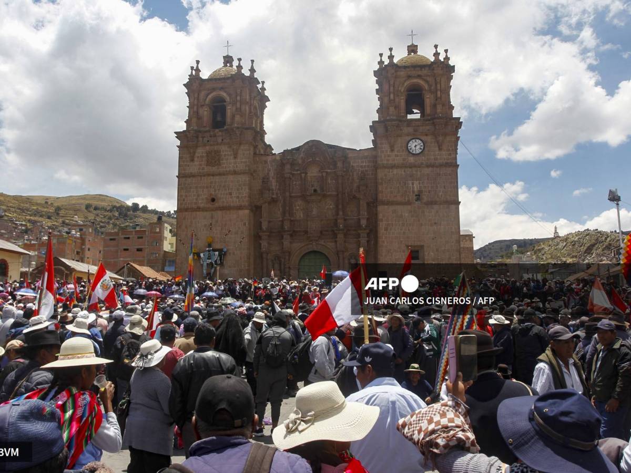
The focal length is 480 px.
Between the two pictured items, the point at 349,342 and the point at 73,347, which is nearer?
the point at 73,347

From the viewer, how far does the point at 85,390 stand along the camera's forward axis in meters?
3.38

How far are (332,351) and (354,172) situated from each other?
2502cm

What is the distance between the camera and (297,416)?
2.64 m

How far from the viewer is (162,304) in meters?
16.4

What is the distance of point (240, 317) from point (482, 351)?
7.32m

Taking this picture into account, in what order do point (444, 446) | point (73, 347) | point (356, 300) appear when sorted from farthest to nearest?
1. point (356, 300)
2. point (73, 347)
3. point (444, 446)

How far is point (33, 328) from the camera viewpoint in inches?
210

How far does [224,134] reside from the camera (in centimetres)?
3173

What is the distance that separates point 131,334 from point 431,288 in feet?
62.1

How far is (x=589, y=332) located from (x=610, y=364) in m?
1.92

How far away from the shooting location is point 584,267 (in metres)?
30.1

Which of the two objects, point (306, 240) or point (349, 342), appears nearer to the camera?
point (349, 342)

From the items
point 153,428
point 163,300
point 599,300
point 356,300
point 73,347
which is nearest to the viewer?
point 73,347

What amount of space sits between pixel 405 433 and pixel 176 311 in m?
10.4

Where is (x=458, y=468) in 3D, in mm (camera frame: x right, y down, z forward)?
(636, 1027, 2125)

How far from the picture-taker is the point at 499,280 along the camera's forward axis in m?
25.5

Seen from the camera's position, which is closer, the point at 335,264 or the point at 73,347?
the point at 73,347

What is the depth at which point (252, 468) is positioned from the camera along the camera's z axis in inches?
80.7

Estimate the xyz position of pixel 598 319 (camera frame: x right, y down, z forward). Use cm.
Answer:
(499, 147, 845)

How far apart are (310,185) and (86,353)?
2836 centimetres

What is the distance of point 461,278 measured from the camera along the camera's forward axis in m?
6.39

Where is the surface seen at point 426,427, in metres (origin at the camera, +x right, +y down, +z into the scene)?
(0.54, 0.93, 2.32)
